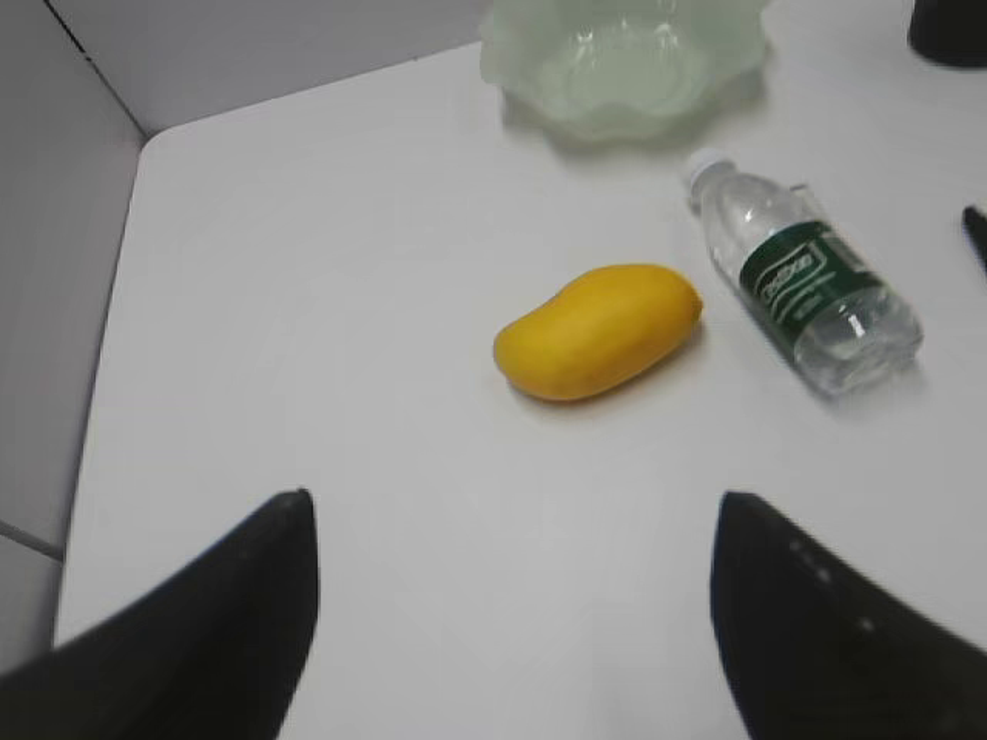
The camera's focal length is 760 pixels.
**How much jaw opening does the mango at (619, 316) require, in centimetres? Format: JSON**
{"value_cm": 6.3}

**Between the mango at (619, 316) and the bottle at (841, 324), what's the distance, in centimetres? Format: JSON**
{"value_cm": 10.8}

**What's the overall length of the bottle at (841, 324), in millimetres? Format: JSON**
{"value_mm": 172}

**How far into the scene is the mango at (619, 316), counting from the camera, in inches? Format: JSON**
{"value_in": 16.0}

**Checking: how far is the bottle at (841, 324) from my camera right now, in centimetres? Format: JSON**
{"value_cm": 37.5}

